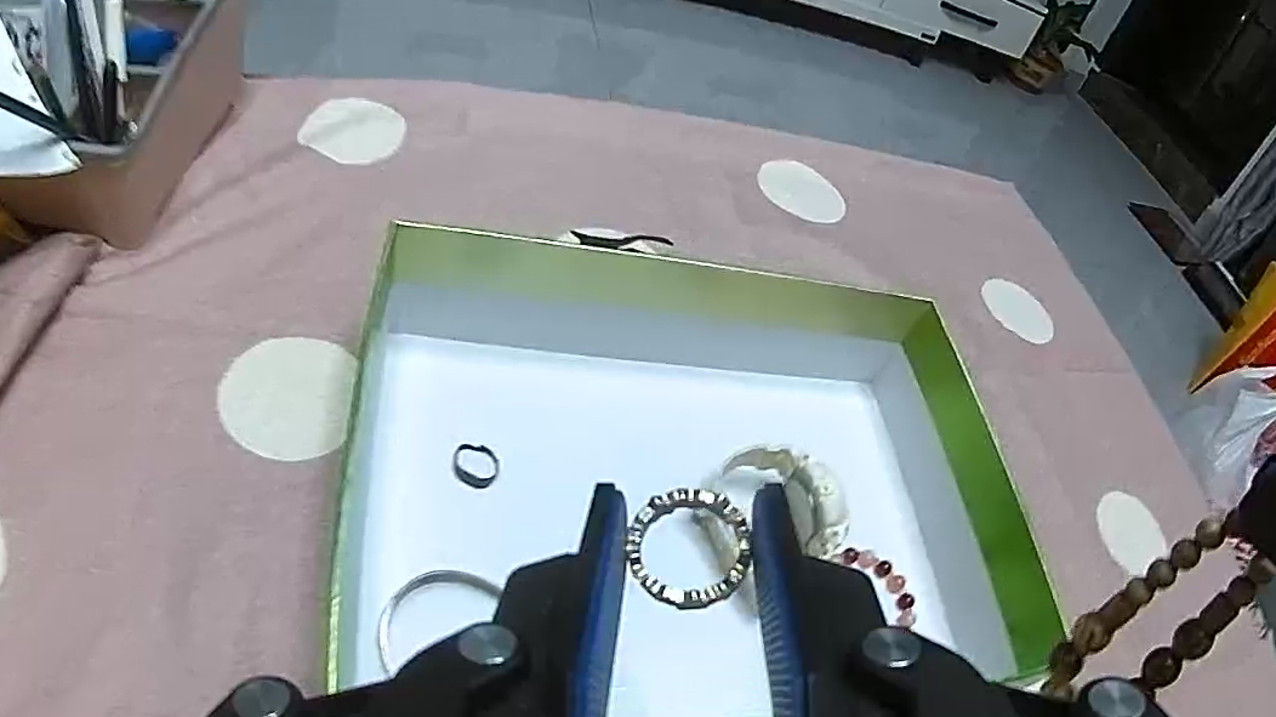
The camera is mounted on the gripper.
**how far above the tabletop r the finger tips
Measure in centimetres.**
The tips are 17.3 cm up.

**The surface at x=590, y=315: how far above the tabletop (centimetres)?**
Its height is 3.2 cm.

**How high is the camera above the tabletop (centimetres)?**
It's 28.4 cm up.

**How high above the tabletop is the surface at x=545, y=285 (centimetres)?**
Its height is 4.9 cm.

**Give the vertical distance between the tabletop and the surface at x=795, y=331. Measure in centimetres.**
It's 4.0 cm up.

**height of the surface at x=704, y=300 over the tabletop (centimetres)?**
Its height is 5.2 cm.

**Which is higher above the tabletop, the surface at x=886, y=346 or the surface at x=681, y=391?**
It's the surface at x=886, y=346.

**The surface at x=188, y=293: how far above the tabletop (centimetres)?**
Its height is 0.0 cm.

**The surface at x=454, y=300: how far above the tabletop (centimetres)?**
Its height is 3.1 cm.

